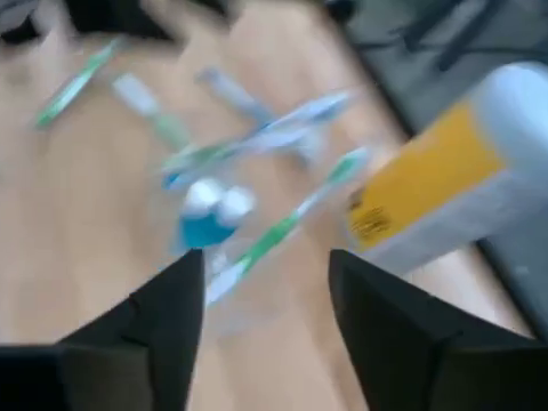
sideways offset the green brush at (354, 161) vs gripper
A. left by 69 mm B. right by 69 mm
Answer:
B
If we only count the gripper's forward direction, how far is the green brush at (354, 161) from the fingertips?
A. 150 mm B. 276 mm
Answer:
A
